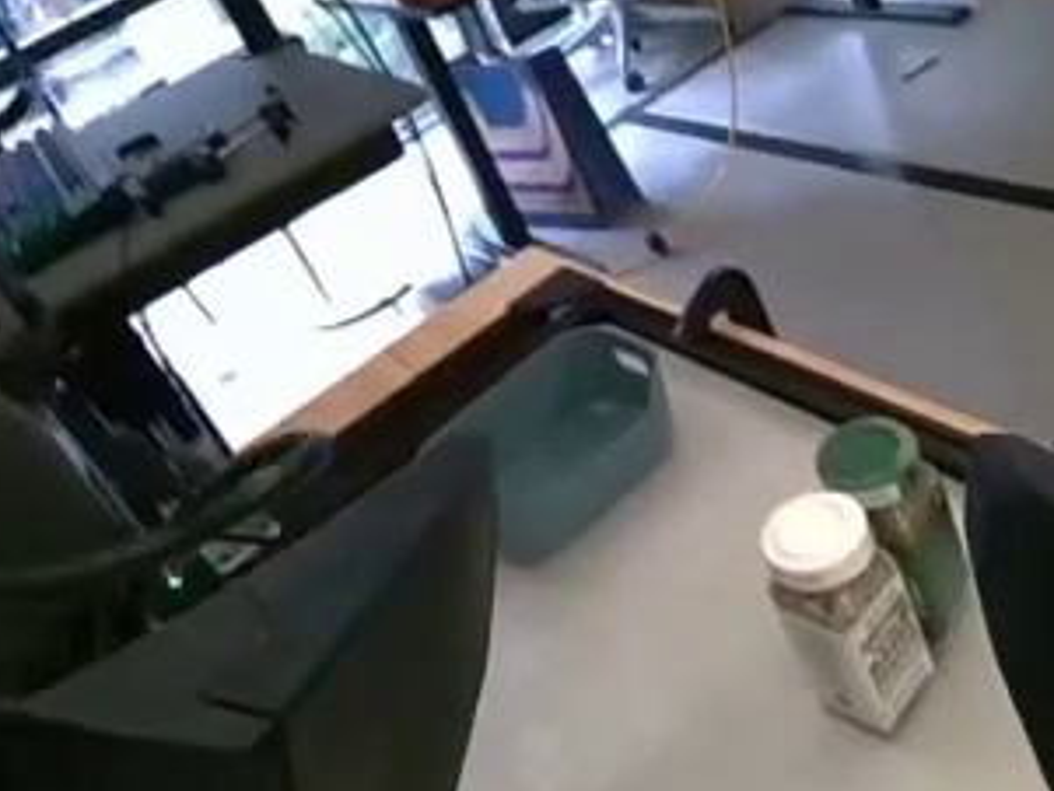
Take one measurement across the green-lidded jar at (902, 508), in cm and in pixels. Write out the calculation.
Physical span ≈ 10.2 cm
Opposite edges: (844, 424), (965, 600)
Span in pixels = √((965 − 844)² + (600 − 424)²) = 214 px
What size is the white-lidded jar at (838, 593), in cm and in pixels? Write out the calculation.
Physical span ≈ 11.1 cm
Opposite edges: (791, 499), (901, 718)
Span in pixels = √((901 − 791)² + (718 − 499)²) = 245 px
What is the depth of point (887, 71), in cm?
332.1
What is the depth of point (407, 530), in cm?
8.3
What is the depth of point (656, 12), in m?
3.912
